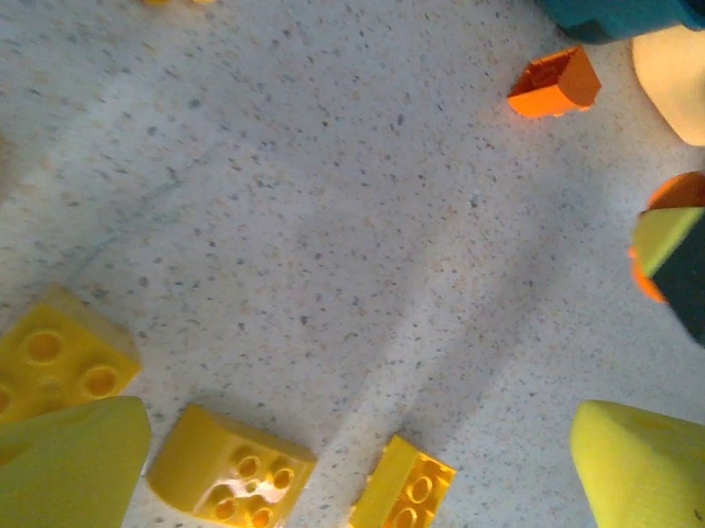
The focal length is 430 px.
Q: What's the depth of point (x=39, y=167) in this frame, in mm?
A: 135
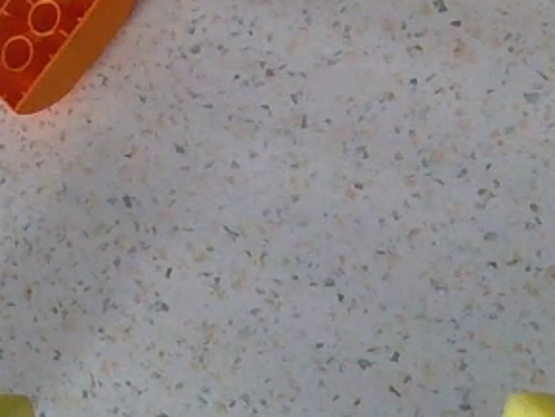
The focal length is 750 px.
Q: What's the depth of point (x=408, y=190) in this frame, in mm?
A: 233
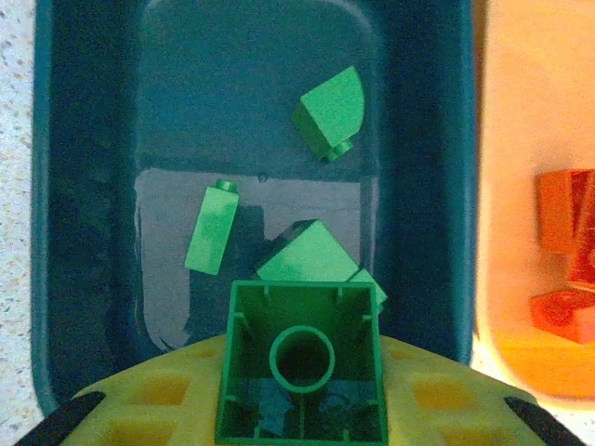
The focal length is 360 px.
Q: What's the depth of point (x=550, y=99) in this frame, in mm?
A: 224
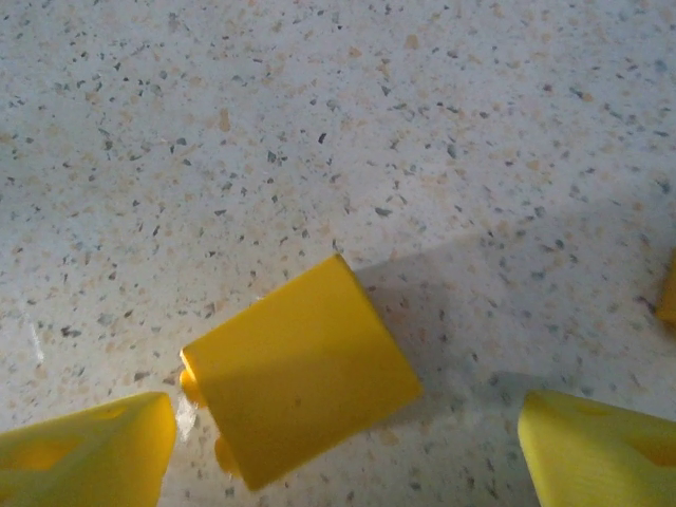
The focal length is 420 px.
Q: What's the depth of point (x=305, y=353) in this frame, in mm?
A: 80
